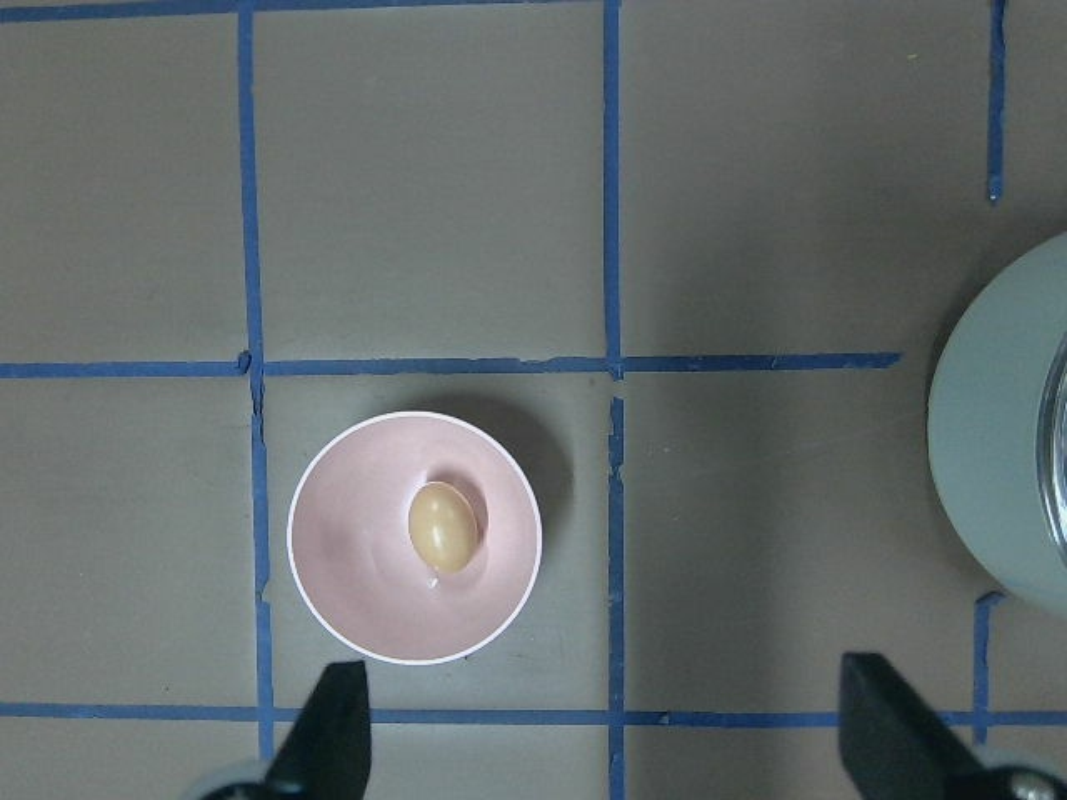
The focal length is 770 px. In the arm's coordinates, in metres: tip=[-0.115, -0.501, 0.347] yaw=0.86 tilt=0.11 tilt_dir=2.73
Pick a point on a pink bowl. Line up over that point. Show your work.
Pink bowl: pixel (364, 582)
Where the gripper would land: (579, 485)
Error right in the image ≈ -0.138 m
Error up in the image ≈ -0.056 m
Image right, in the arm's axes = (cos(yaw), sin(yaw)) = (cos(0.86), sin(0.86)) = (0.652, 0.758)
Image up, in the arm's axes = (-sin(yaw), cos(yaw)) = (-0.758, 0.652)
Move = error right × image right + error up × image up = -0.138 × (0.652, 0.758) + (-0.056) × (-0.758, 0.652) = (-0.048, -0.141) m
Target = tip + move = (-0.115, -0.501) + (-0.048, -0.141) = (-0.163, -0.642) m
Length of the move = √((-0.048)² + (-0.141)²) = 0.149 m
Lined up already (within 0.02 m)? 0.149 ≥ 0.02, so no
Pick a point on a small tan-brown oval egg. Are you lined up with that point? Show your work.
Small tan-brown oval egg: pixel (442, 525)
Where the gripper would land: (579, 485)
Error right in the image ≈ -0.087 m
Error up in the image ≈ -0.019 m
Image right, in the arm's axes = (cos(yaw), sin(yaw)) = (cos(0.86), sin(0.86)) = (0.652, 0.758)
Image up, in the arm's axes = (-sin(yaw), cos(yaw)) = (-0.758, 0.652)
Move = error right × image right + error up × image up = -0.087 × (0.652, 0.758) + (-0.019) × (-0.758, 0.652) = (-0.042, -0.078) m
Target = tip + move = (-0.115, -0.501) + (-0.042, -0.078) = (-0.157, -0.579) m
Length of the move = √((-0.042)² + (-0.078)²) = 0.089 m
Lined up (within 0.02 m)? 0.089 ≥ 0.02, so no
